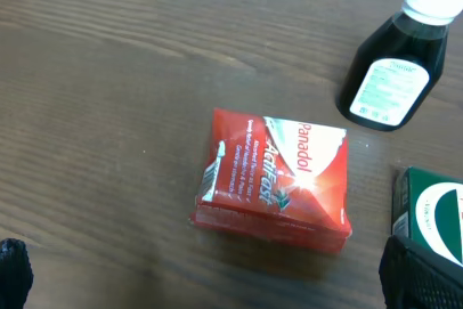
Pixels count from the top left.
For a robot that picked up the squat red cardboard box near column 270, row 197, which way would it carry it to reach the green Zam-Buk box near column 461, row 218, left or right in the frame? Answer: Right.
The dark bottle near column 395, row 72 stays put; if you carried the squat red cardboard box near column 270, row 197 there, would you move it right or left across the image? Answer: Right.
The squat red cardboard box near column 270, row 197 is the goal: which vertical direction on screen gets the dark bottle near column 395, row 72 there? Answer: Down.
